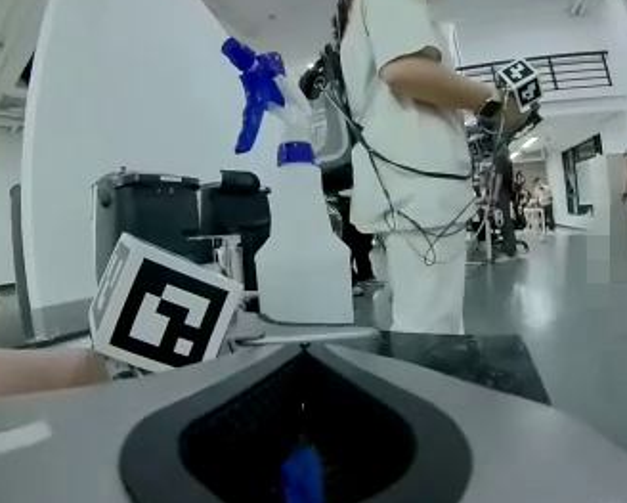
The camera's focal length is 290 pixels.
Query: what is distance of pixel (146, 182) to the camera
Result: 125.6 cm
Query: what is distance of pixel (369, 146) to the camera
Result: 56.0 cm
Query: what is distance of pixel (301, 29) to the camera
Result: 542.9 cm
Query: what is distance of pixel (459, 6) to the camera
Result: 418.2 cm
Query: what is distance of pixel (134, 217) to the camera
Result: 123.8 cm
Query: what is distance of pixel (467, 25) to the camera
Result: 445.1 cm
